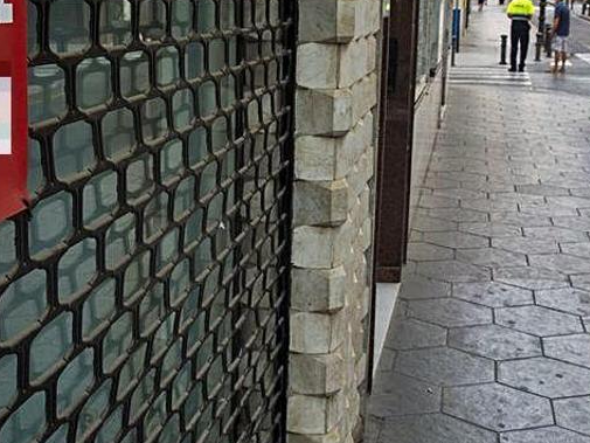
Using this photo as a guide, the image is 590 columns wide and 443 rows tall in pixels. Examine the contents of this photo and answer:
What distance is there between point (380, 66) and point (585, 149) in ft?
30.8

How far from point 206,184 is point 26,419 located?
108 cm

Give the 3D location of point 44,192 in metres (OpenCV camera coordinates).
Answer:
(-0.42, -0.05, 1.71)

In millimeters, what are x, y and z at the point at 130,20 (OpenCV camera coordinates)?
(-334, -408, 2089)

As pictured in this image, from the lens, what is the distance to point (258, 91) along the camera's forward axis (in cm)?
317

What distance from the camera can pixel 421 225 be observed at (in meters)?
9.30

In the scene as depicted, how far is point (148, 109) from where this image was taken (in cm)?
233

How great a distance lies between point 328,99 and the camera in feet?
11.5

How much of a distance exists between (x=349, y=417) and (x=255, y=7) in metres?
2.02

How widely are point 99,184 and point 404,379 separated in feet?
12.7

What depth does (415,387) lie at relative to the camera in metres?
5.63

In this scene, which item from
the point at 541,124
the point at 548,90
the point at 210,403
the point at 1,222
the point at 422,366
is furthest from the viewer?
the point at 548,90

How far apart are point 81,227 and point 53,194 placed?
0.48 feet

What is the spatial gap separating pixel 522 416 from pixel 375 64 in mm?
1958

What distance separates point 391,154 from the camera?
733 centimetres

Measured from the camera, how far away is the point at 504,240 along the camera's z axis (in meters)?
8.81

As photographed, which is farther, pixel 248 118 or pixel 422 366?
pixel 422 366

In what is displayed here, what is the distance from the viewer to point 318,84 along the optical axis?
3532 mm

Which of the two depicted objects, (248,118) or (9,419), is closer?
(9,419)

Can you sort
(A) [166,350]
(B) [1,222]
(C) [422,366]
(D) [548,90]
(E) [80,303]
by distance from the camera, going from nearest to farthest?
(B) [1,222] < (E) [80,303] < (A) [166,350] < (C) [422,366] < (D) [548,90]

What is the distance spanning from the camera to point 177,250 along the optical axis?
2552 millimetres

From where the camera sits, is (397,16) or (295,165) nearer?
(295,165)

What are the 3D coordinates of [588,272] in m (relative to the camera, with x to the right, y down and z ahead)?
(2.15, 0.38, 7.88)
